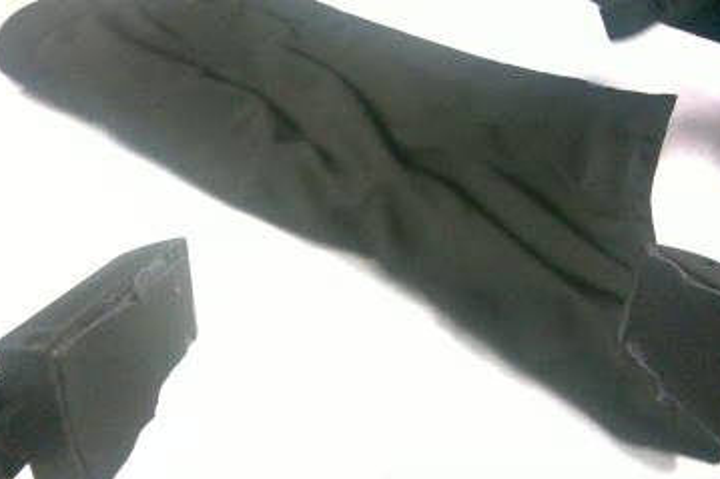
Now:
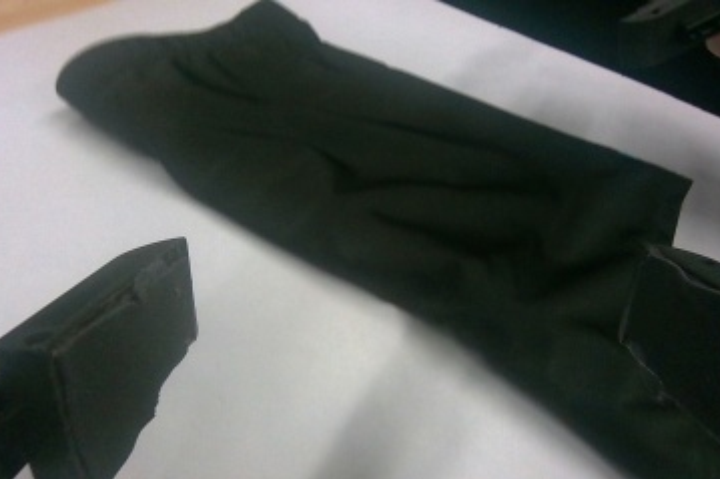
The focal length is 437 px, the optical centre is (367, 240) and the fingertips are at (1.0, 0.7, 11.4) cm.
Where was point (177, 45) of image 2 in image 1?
[104, 0]
